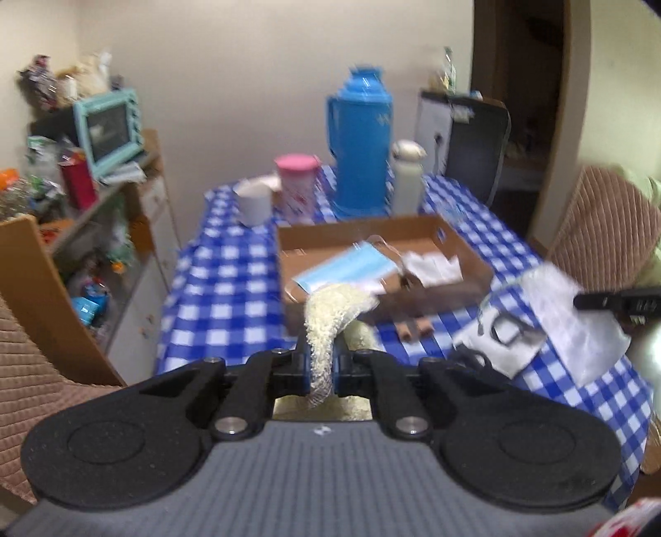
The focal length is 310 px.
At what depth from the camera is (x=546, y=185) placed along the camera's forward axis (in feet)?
5.96

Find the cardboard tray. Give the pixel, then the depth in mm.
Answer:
(467, 248), 517 mm

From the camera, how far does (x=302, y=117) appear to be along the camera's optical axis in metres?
1.25

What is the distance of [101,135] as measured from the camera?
34.02 inches

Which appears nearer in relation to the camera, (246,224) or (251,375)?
(251,375)

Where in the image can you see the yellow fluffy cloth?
(330, 314)

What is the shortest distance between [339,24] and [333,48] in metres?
0.12

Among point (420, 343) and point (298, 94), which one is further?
point (298, 94)

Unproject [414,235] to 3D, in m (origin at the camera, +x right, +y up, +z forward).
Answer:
(0.195, 0.056, 0.630)

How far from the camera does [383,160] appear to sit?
648 mm

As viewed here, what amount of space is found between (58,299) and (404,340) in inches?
30.99

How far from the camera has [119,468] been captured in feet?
0.13

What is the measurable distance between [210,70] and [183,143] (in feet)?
1.17

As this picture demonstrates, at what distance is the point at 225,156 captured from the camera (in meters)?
1.31

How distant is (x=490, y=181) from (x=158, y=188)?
147.3 centimetres

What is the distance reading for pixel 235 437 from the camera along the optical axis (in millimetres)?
56

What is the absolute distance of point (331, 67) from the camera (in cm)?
113.2

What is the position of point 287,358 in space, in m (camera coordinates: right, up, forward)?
(-0.012, -0.034, 0.105)

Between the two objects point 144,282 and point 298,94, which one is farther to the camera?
point 298,94
